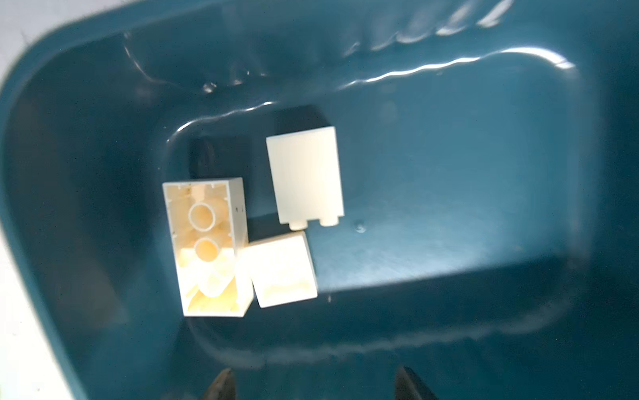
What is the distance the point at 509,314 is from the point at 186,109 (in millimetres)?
196

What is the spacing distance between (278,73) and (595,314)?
0.603 feet

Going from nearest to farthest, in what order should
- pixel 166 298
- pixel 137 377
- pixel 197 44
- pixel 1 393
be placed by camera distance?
pixel 197 44 < pixel 137 377 < pixel 166 298 < pixel 1 393

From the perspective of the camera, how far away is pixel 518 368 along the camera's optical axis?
0.13 meters

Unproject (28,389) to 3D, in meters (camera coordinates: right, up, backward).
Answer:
(-0.212, -0.128, -0.179)

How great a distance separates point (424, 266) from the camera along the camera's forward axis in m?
0.14

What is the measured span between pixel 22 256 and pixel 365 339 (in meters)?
0.16

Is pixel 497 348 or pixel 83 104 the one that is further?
pixel 497 348

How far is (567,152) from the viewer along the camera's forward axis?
13.1 centimetres

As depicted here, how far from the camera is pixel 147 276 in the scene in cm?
13.7

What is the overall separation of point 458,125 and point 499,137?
2.0 centimetres

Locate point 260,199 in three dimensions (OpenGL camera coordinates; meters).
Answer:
(-0.032, -0.001, -0.143)

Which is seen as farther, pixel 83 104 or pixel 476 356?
pixel 476 356

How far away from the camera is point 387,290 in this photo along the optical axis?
148 millimetres

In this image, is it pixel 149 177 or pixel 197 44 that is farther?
pixel 149 177

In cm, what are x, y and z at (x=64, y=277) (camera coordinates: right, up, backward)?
(-10.0, -2.8, -10.1)

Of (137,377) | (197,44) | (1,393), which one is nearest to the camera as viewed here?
(197,44)

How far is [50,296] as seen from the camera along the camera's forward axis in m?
0.10

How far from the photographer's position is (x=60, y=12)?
137mm

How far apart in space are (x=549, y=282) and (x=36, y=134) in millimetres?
230

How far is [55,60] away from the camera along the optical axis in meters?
0.08

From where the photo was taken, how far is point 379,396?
0.419ft

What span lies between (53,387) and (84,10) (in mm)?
227
